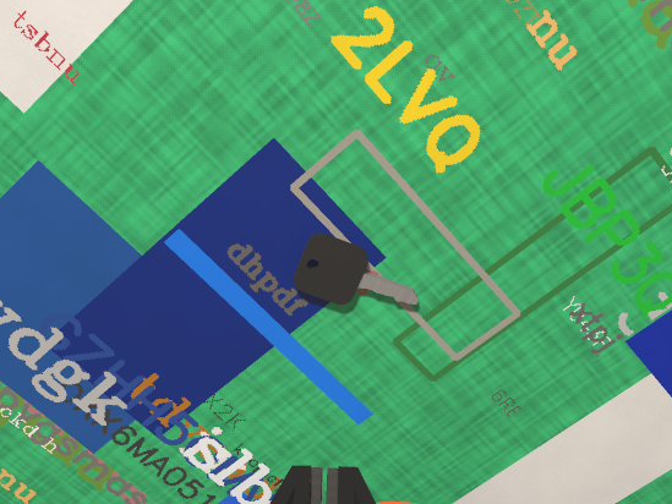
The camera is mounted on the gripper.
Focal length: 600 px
The distance from the gripper fingertips to the key is what (centimeters)?
=> approximately 8.9cm
Report the depth value at the spot at 267,306. (Unit: centimeters)
=> approximately 20.7cm
fingertips to the spot at 14,472, forward component along the approach axis only (centimeters)?
=> approximately 9.5cm
Is the target, the spot at 14,472, left or right of where the fingers are?
=> left
Which way is the spot at 267,306 from the fingertips, left or right, and how far (centimeters)?
=> 2.2cm to the left
